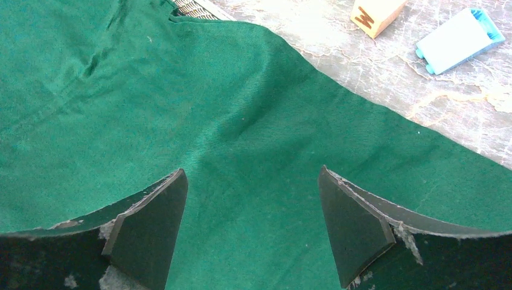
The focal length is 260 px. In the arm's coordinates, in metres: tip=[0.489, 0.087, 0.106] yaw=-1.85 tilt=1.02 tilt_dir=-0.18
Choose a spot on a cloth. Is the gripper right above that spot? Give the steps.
Cloth: at (144, 93)
Spot straight below the gripper: (264, 175)
Error right in the image: about -0.116 m
Error up in the image: about 0.078 m
Image right, in the arm's axes = (cos(yaw), sin(yaw)) = (cos(-1.85), sin(-1.85)) = (-0.276, -0.961)
Image up, in the arm's axes = (-sin(yaw), cos(yaw)) = (0.961, -0.276)
Move = error right * image right + error up * image up = -0.116 * (-0.276, -0.961) + 0.078 * (0.961, -0.276) = (0.107, 0.090) m
Target = tip + move = (0.489, 0.087) + (0.107, 0.090) = (0.596, 0.177) m
Length of the move = sqrt(0.107^2 + 0.090^2) = 0.140 m
Lined up (within 0.02 m)? 0.140 >= 0.02, so no
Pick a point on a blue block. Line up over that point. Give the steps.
Blue block: at (468, 34)
Spot straight below the gripper: (264, 175)
Error right in the image: about 0.155 m
Error up in the image: about 0.104 m
Image right, in the arm's axes = (cos(yaw), sin(yaw)) = (cos(-1.85), sin(-1.85)) = (-0.276, -0.961)
Image up, in the arm's axes = (-sin(yaw), cos(yaw)) = (0.961, -0.276)
Move = error right * image right + error up * image up = 0.155 * (-0.276, -0.961) + 0.104 * (0.961, -0.276) = (0.057, -0.178) m
Target = tip + move = (0.489, 0.087) + (0.057, -0.178) = (0.546, -0.091) m
Length of the move = sqrt(0.057^2 + (-0.178)^2) = 0.187 m
Already lined up (within 0.02 m)? 0.187 >= 0.02, so no
